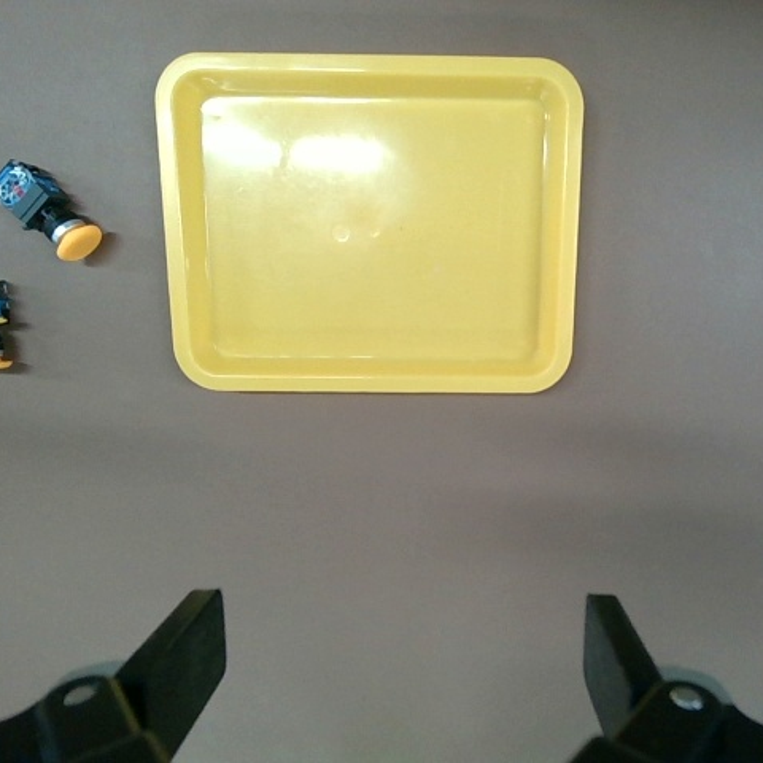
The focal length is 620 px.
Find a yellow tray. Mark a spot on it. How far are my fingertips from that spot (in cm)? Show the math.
Where the fingertips would meet: pixel (410, 607), depth ≈ 16.4 cm
Yellow tray: pixel (371, 210), depth ≈ 51.3 cm
Forward = object depth - fingertip depth = 51.3 - 16.4 = 34.9 cm
Right of the fingertips ≈ -5.6 cm
Down from the fingertips ≈ -20.4 cm
Distance = √(forward² + right² + down²) = √(34.9² + (-5.6)² + (-20.4)²) = 40.8 cm
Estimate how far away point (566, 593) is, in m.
0.583
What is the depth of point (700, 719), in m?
0.099
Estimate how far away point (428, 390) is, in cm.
52.4
